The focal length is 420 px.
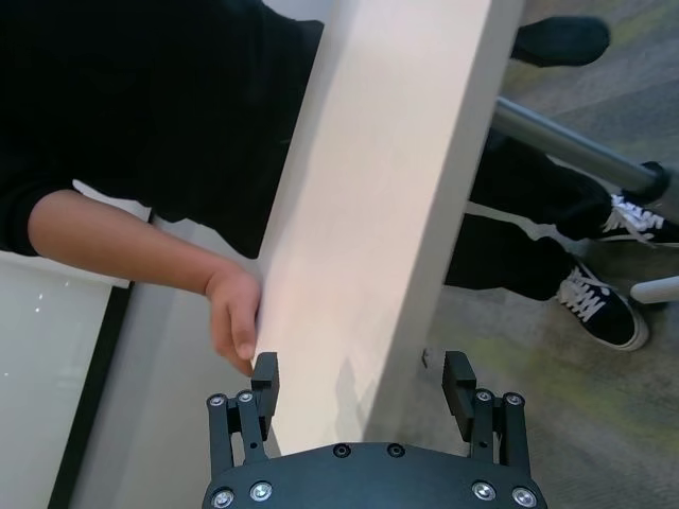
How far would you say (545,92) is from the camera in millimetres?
1263

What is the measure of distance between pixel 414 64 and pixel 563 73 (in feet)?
4.099

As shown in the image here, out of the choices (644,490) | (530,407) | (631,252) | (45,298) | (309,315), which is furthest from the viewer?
(45,298)

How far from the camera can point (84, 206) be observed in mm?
441

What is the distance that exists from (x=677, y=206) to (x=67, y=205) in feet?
2.152

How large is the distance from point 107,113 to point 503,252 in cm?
72.8

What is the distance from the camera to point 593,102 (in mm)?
1087

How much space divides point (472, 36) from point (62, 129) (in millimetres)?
469

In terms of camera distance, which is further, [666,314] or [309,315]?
[666,314]

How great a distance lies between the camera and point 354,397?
189 millimetres

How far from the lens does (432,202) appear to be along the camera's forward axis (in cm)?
17.3

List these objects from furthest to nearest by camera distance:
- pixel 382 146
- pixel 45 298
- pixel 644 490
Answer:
1. pixel 45 298
2. pixel 644 490
3. pixel 382 146

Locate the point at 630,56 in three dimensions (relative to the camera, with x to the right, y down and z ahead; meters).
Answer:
(0.732, -0.500, 1.020)

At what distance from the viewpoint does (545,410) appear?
978 millimetres

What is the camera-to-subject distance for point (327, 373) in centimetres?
22.3

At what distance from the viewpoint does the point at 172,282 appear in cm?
44.4

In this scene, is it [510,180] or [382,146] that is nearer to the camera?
[382,146]

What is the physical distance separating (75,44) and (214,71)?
14.2 centimetres

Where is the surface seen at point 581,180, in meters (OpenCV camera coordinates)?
(0.509, -0.161, 0.850)

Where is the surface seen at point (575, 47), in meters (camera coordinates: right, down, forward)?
(0.147, -0.129, 0.251)

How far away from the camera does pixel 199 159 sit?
526 mm

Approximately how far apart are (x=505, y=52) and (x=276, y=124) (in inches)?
15.91
